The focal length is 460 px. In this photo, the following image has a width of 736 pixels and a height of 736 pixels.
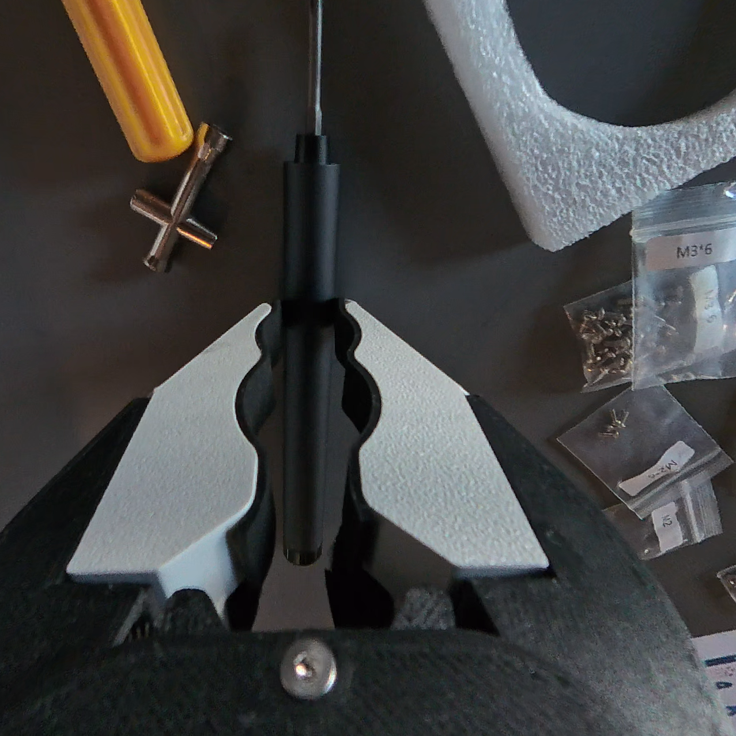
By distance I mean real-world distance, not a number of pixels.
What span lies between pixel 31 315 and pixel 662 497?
257 millimetres

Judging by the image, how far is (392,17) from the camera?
120 mm

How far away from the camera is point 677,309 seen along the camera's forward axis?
0.527 feet

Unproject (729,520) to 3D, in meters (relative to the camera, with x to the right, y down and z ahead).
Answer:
(0.156, 0.066, 0.229)

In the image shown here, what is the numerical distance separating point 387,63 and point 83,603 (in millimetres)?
139

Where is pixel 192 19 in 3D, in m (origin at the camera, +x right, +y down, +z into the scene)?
(-0.047, -0.092, 0.114)

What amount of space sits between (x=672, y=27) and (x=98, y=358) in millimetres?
200

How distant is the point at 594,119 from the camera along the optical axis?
14.0 centimetres

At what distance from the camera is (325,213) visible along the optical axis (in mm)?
133

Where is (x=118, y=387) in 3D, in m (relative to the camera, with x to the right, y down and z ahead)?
(-0.092, 0.007, 0.161)

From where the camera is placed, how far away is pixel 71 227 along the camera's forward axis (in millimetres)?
133

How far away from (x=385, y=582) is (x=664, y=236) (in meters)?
0.138

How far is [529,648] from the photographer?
0.196 feet

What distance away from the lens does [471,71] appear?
12.0cm

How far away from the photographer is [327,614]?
0.762 feet

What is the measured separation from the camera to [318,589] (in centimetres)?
22.3

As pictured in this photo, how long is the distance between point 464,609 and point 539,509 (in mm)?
20

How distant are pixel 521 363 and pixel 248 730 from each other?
0.152 meters
